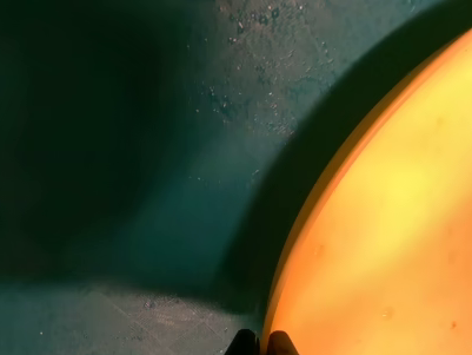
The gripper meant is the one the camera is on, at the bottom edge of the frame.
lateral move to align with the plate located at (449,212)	0.05 m right
